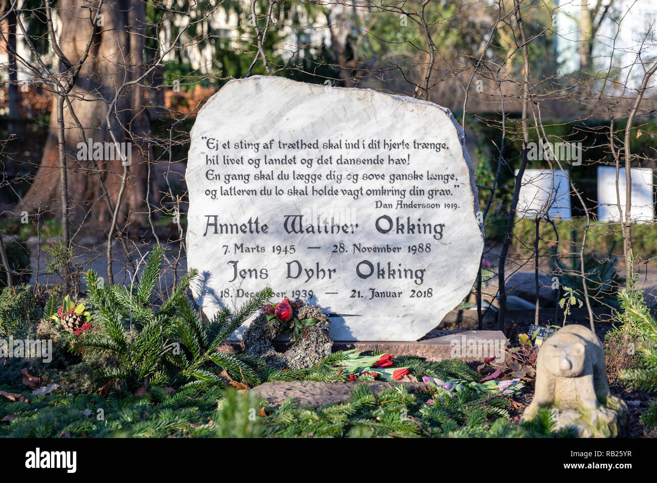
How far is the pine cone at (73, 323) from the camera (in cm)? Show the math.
Endpoints: (64, 329), (80, 315)
True size ≈ 15.2 cm
Apparent size = √((80 - 64)² + (329 - 315)²) = 21 px
Focal length ≈ 560 px
Distance from the camera = focal length × true size / apparent size = 560 × 15.2 / 21 = 405.3 cm
